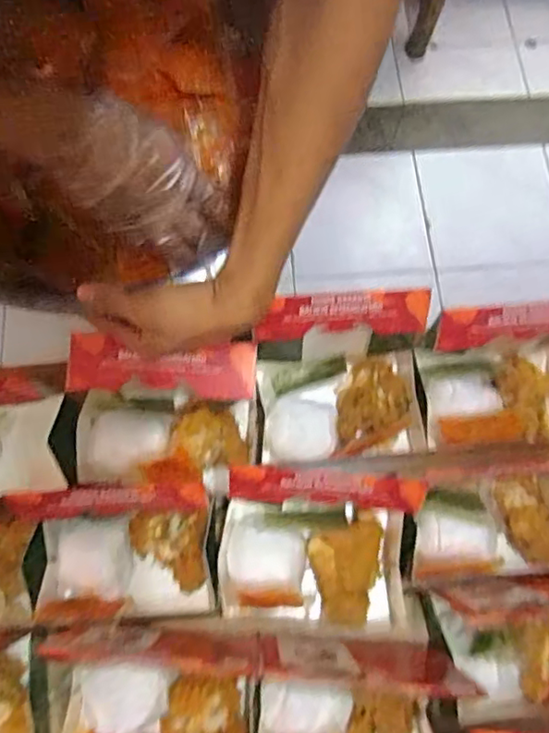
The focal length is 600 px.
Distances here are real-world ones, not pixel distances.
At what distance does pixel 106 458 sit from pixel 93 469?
0.056ft

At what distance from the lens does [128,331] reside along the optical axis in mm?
438

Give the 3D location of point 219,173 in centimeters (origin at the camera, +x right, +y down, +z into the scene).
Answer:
(-4.9, -17.2, 52.1)

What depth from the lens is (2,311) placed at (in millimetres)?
1212

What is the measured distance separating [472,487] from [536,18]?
1351 mm

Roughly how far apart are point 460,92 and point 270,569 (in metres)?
1.400

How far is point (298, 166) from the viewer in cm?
36.3

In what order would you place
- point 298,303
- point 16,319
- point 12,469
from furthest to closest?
point 16,319 → point 12,469 → point 298,303

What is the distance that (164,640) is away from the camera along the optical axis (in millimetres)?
568

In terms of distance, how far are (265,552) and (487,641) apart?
22.5cm

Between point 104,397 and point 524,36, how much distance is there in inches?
55.17

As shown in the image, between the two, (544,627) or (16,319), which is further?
(16,319)

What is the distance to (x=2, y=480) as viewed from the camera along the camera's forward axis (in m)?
0.654

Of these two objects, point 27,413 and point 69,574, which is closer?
point 69,574

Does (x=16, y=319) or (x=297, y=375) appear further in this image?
(x=16, y=319)

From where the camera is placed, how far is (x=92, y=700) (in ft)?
1.865

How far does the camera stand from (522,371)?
2.277 feet

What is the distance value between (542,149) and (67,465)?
4.034ft

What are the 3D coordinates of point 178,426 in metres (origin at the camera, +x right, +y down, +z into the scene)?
(-0.103, 0.064, 0.640)

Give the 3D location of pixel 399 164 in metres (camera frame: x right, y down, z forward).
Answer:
(0.274, -0.443, 1.301)

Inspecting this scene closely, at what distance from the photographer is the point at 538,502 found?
2.144ft

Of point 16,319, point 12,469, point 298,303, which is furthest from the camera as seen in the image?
point 16,319

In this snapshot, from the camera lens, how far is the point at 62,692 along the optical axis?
60.9cm
